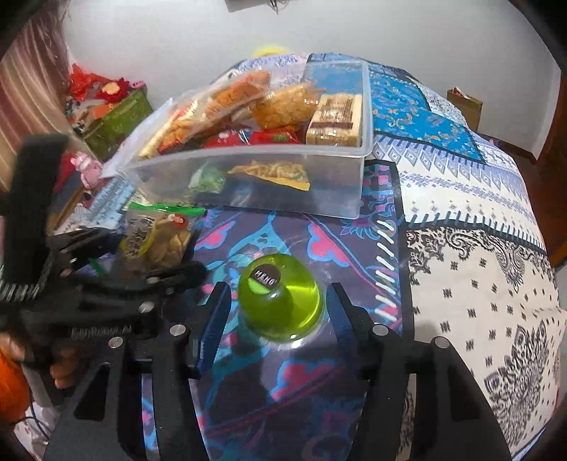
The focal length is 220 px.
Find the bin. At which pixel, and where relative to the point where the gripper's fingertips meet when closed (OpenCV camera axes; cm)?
(255, 156), offset (-1.4, -8.4, -0.3)

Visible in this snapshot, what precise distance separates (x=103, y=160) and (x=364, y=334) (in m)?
1.913

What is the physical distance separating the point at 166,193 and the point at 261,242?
0.441 feet

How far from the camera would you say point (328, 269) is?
141 millimetres

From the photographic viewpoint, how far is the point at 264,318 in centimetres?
9.9

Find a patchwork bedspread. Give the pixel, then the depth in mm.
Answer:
[461, 213], 131 mm

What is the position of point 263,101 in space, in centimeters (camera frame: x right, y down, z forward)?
(-1.1, -11.2, 15.9)

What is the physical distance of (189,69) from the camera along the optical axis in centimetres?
105.4

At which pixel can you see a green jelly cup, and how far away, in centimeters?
(280,301), 9.8 centimeters

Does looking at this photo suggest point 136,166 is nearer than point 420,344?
No

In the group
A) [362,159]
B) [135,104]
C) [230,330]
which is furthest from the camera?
[135,104]

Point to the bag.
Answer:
(160, 238)

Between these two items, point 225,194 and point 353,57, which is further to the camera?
point 353,57

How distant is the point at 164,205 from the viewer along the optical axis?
24.1cm

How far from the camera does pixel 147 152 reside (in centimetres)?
20.5

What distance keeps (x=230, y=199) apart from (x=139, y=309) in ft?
0.415

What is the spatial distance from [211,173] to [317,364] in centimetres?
14.9

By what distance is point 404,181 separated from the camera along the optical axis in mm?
164

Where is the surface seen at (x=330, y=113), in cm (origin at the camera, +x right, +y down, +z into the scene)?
(4.1, -9.4, 14.6)

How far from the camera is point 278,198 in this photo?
0.544 ft

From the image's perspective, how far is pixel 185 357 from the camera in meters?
0.063
